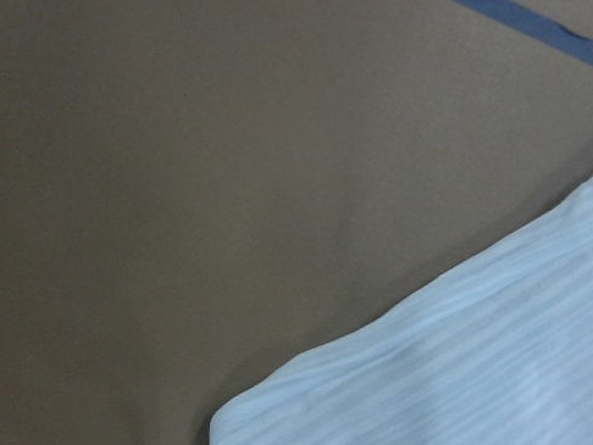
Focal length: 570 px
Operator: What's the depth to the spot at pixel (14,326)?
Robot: 16.6 cm.
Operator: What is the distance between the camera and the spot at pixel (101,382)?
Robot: 16.8 cm.
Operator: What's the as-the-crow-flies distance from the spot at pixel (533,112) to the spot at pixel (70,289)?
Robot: 16.8 cm.
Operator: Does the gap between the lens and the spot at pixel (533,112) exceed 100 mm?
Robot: Yes.
